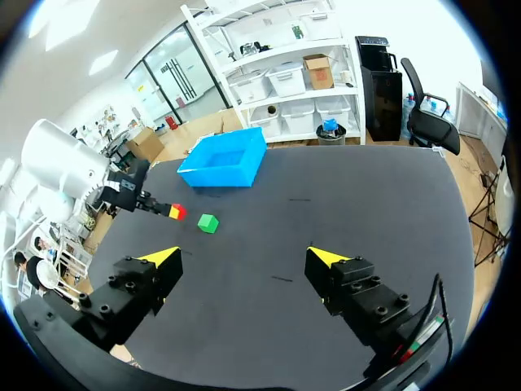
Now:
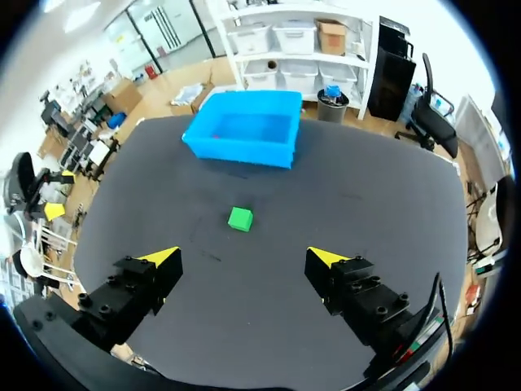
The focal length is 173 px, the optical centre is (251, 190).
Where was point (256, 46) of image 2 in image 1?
[255, 93]
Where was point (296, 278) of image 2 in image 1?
[244, 266]
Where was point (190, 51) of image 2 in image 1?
[206, 102]
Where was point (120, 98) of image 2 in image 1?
[143, 145]
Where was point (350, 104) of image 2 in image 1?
[349, 134]
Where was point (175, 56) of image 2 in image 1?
[193, 107]
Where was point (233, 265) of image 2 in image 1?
[200, 256]
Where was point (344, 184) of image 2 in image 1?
[294, 190]
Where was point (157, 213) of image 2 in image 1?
[158, 225]
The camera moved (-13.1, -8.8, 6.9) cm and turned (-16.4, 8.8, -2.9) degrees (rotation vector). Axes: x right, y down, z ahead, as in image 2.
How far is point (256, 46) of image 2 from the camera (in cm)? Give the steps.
Match in image 1: (255, 93)
Lens distortion: too large to triangulate
Depth ≈ 94.6 cm
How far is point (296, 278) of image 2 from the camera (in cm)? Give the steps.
Match in image 1: (244, 266)
Lens distortion: too large to triangulate
Depth ≈ 23.2 cm
